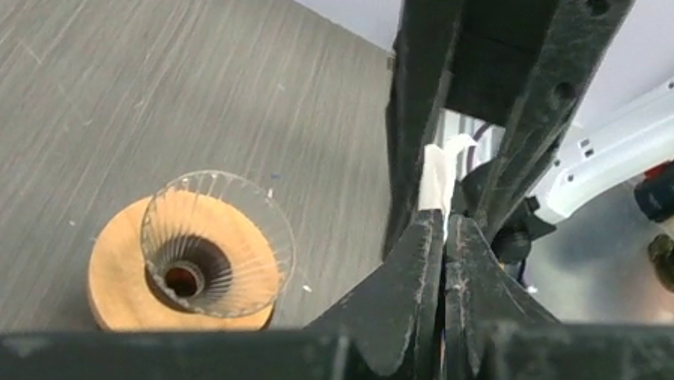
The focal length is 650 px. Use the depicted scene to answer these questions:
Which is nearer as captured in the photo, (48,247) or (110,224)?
(110,224)

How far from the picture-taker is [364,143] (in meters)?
0.72

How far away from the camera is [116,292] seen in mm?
429

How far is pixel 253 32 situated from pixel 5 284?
1.186ft

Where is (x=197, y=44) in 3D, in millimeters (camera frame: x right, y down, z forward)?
(-139, -150, 689)

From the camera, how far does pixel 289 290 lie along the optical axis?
592 millimetres

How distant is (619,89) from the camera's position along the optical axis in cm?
84.7

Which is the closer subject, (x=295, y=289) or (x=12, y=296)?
(x=12, y=296)

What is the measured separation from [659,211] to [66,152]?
74.6cm

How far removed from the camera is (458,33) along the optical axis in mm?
216

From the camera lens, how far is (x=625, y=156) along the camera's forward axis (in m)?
0.52

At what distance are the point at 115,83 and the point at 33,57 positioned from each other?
66 millimetres

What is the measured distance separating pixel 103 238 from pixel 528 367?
1.444 feet

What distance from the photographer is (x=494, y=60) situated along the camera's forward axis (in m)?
0.22

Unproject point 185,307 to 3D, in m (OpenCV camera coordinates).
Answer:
(-0.093, 0.073, 0.440)

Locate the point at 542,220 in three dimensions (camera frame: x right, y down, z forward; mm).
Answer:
(183, 27, 563)

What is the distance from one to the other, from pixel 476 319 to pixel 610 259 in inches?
31.75

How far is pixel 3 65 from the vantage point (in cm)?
58.3

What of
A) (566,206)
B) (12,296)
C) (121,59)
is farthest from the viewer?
(121,59)

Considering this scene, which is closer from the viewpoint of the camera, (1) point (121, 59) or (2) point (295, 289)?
(2) point (295, 289)

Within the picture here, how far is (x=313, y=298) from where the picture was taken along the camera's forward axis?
59.9 centimetres

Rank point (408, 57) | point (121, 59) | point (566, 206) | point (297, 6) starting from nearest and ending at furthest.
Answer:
point (408, 57), point (566, 206), point (121, 59), point (297, 6)

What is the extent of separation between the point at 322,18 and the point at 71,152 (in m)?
0.35
